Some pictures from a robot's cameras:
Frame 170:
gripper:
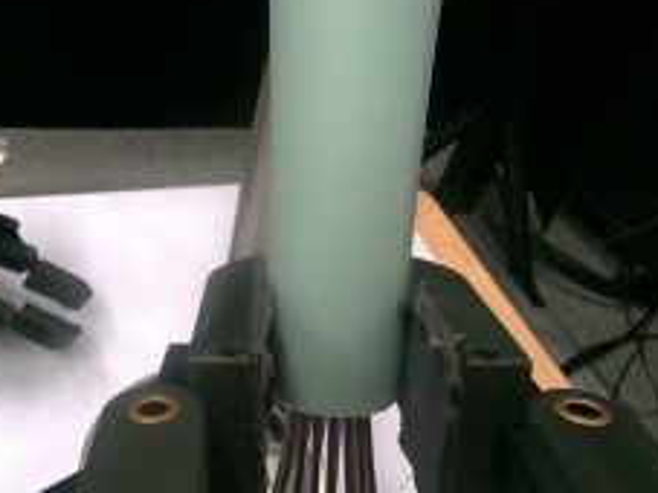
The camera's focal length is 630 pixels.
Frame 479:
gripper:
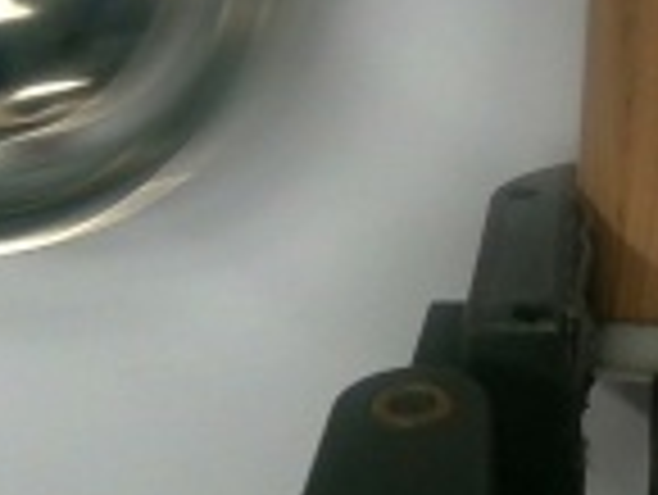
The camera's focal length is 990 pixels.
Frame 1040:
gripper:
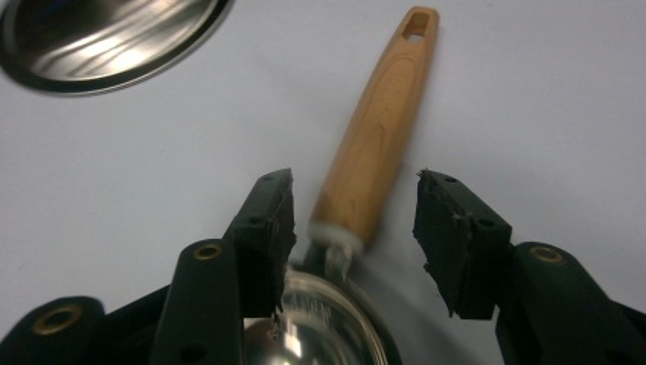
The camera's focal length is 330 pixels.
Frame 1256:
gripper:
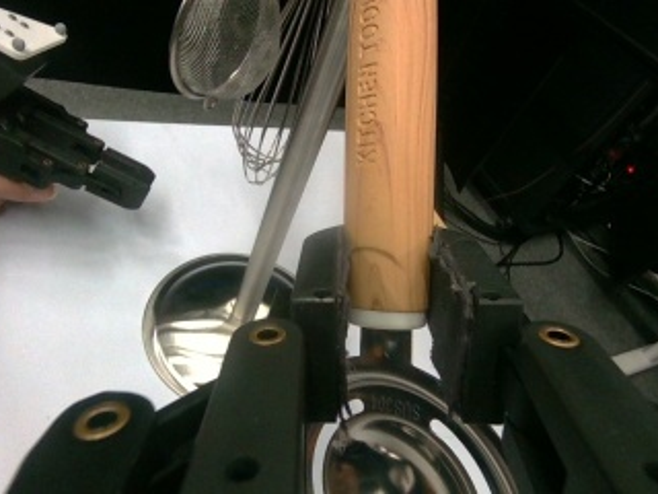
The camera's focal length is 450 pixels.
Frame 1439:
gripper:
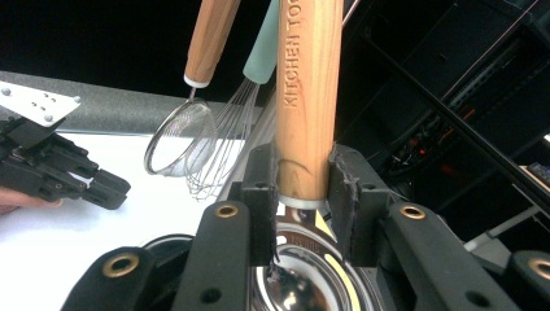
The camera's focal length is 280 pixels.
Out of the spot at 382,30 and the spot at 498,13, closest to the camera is the spot at 498,13.
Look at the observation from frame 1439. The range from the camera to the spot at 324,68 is 100 millimetres.
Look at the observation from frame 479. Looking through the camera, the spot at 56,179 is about 120 millimetres away.
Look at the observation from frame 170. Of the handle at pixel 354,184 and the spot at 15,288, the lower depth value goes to the handle at pixel 354,184.
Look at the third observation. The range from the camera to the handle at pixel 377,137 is 120 millimetres.
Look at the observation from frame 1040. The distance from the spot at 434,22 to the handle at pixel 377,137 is 75 millimetres.
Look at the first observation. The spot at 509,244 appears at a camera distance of 1553 millimetres.
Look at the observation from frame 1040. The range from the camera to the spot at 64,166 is 152 millimetres.
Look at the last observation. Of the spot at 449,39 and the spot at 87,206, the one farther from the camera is the spot at 449,39.
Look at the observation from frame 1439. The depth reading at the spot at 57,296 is 295 millimetres.
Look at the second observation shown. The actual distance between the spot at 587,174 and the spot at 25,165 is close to 64 millimetres.
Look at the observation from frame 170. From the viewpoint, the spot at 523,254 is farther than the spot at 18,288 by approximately 1096 millimetres.
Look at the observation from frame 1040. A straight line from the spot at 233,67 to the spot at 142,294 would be 113 millimetres long.
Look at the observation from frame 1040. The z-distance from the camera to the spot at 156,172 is 146 millimetres.
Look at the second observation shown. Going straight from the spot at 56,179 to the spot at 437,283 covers 44 millimetres.
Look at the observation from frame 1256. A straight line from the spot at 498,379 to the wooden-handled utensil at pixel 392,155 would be 51 millimetres long.
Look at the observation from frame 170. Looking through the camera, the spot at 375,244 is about 91 millimetres away.
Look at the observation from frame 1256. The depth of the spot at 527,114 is 1478 millimetres.
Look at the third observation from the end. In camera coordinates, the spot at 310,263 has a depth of 109 millimetres.
